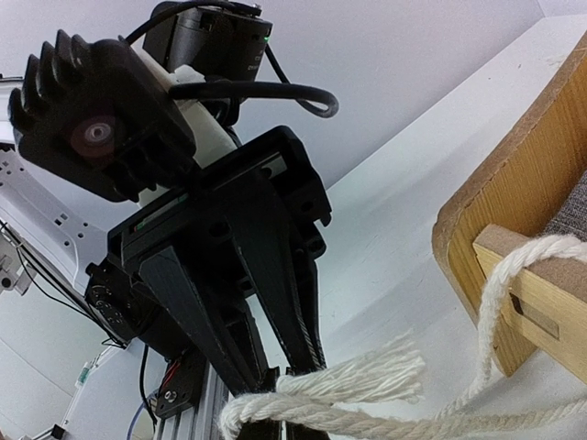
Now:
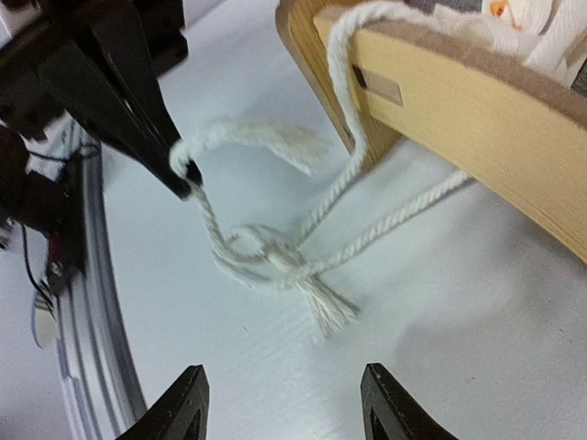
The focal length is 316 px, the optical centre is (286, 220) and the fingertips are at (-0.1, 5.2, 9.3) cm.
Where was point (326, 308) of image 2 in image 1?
out of view
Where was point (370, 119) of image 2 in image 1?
[519, 335]
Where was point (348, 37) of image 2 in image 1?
[512, 279]
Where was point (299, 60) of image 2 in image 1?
[454, 285]
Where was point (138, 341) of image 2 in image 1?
out of view
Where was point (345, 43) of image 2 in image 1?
[506, 285]
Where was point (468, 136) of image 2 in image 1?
out of view
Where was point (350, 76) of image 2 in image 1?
[506, 304]
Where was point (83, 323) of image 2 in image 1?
out of view
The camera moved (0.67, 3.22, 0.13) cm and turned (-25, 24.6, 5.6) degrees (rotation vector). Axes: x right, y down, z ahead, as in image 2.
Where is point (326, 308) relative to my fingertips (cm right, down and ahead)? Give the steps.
Same point in image 1: out of view, so can't triangulate
Depth by eye ≈ 15.8 cm
Right of the camera = (x − centre x) × depth / focal length = (326 − 286) × 15.8 / 316 = 2.0 cm
Down from the camera = (y − centre y) × depth / focal length = (308 − 220) × 15.8 / 316 = 4.4 cm
From the fingertips = (right, down, depth) − fingertips = (2.0, 4.4, 15.8) − (-0.1, 5.2, 9.3) = (2.1, -0.8, 6.5) cm
Is that point where the fingertips would close? no
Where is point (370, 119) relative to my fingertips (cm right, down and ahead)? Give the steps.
Same point in image 1: (519, 335)
Lens distortion: too large to triangulate
Depth by eye ≈ 14.4 cm
Right of the camera ≈ 4.0 cm
Down from the camera ≈ -4.9 cm
From the fingertips = (right, down, depth) − fingertips = (4.0, -4.9, 14.4) − (-0.1, 5.2, 9.3) = (4.1, -10.1, 5.1) cm
Is that point where the fingertips would close? no
